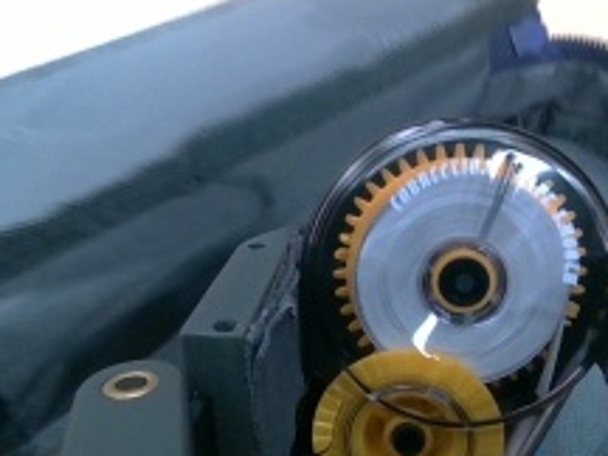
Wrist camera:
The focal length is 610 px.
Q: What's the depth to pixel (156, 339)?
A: Approximately 150 millimeters.
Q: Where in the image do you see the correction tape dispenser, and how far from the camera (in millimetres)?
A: (460, 280), 87 millimeters
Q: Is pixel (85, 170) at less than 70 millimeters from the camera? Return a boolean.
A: false
